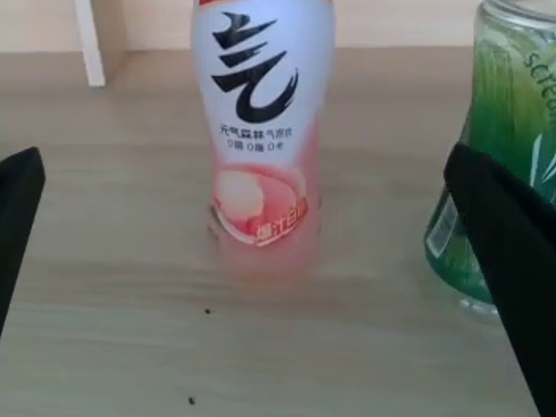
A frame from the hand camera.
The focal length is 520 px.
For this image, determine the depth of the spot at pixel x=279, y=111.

Looks like 229 mm.

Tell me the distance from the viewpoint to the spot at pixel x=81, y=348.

It's 252 mm away.

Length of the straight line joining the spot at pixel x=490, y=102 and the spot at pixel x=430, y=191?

That's roughly 127 mm.

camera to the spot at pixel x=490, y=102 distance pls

Around 228 mm.

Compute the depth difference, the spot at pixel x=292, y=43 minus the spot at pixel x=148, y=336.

About -48 mm.

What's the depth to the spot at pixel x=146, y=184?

Estimated at 356 mm.

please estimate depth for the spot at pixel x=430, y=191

About 351 mm from the camera.

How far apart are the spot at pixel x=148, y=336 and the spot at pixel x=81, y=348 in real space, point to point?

roughly 34 mm

